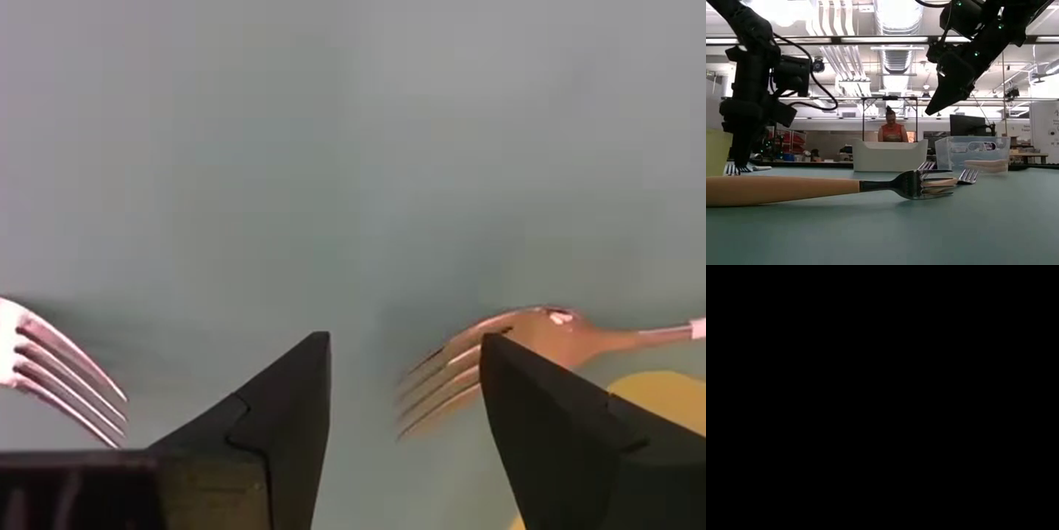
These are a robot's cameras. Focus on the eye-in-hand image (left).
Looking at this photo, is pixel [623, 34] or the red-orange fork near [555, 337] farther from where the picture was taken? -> red-orange fork near [555, 337]
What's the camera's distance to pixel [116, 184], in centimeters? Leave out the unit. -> 10.3
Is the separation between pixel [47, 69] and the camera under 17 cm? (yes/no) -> Yes.
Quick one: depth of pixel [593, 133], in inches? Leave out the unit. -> 4.1
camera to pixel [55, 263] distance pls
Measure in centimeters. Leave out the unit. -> 10.8
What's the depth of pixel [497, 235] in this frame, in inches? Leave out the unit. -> 4.4
